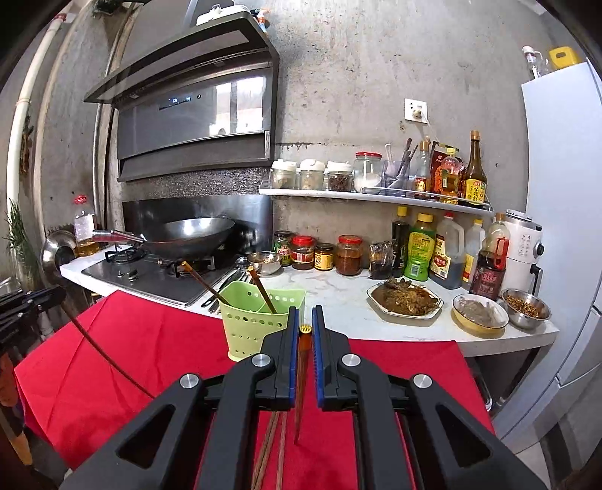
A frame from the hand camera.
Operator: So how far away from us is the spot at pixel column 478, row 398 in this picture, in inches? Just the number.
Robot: 10.7
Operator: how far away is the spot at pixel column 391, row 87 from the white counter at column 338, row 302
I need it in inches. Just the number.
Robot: 30.7
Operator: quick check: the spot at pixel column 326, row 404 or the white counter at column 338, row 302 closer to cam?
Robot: spot at pixel column 326, row 404
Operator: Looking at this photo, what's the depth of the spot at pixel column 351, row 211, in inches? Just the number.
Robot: 32.5
